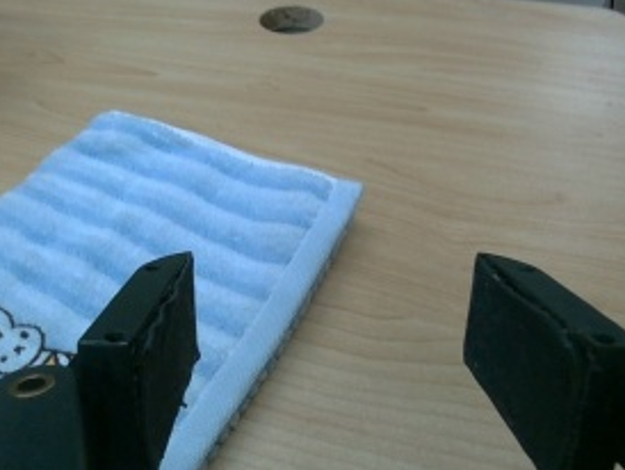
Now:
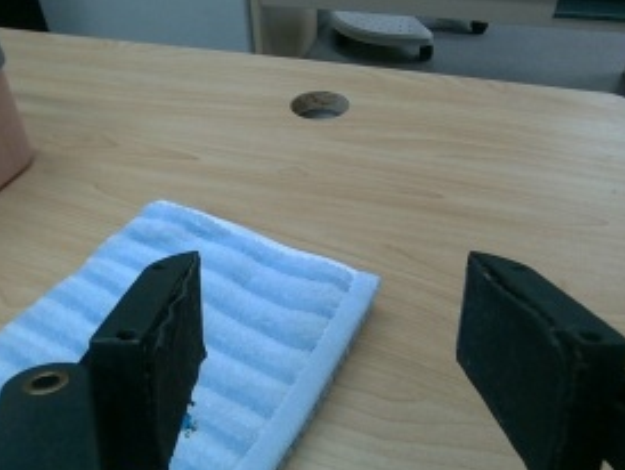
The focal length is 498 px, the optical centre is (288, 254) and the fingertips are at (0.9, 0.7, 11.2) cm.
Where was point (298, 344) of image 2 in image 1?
[272, 257]
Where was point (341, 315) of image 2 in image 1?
[319, 226]
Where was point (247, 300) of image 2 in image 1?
[213, 214]
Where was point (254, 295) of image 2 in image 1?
[220, 209]
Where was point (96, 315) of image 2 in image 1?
[37, 234]
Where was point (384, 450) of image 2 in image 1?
[369, 370]
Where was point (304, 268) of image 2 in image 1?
[277, 178]
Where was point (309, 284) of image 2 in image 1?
[282, 194]
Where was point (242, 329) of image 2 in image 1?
[208, 244]
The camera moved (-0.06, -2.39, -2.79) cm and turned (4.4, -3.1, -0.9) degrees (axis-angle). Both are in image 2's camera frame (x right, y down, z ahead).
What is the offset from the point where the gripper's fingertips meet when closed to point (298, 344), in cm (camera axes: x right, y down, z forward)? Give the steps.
In image 1: (272, 257)
Lens distortion: small
Corrected for the turn = (272, 257) rotated by (-4.4, 3.1, 0.9) degrees = (299, 295)
Parallax in y = 295 - 344 = -49 px
Pixels from centre = 295 - 254 = 41 px
Depth = (focal length * move down - pixels from centre * move ahead) / parallax = (498 * (-2.39) - 41 * (-2.79)) / (-49) = (-1190.22 - (-114.39)) / (-49) = -1075.83 / (-49) = 22.0 cm
Right of the camera = (x - centre x) * depth / focal length = (298 - 288) * 22.0 / 498 = 0.4 cm
Down from the camera = (y - centre y) * depth / focal length = (344 - 254) * 22.0 / 498 = 4.0 cm
Offset = (right, down, depth) - fingertips = (0.4, 4.0, 22.0) - (0.9, 0.7, 11.2) = (-0.5, 3.3, 10.8) cm
Would closing now pinch that exact spot? no
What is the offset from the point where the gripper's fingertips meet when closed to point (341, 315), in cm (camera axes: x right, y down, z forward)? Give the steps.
In image 1: (319, 226)
Lens distortion: small
Corrected for the turn = (319, 226) rotated by (-4.4, 3.1, 0.9) degrees = (346, 265)
Parallax in y = 265 - 315 = -50 px
Pixels from centre = 265 - 254 = 11 px
Depth = (focal length * move down - pixels from centre * move ahead) / parallax = (498 * (-2.39) - 11 * (-2.79)) / (-50) = (-1190.22 - (-30.69)) / (-50) = -1159.53 / (-50) = 23.2 cm
Right of the camera = (x - centre x) * depth / focal length = (341 - 288) * 23.2 / 498 = 2.5 cm
Down from the camera = (y - centre y) * depth / focal length = (315 - 254) * 23.2 / 498 = 2.8 cm
Offset = (right, down, depth) - fingertips = (2.5, 2.8, 23.2) - (0.9, 0.7, 11.2) = (1.6, 2.1, 12.0) cm
Would closing now pinch that exact spot? no
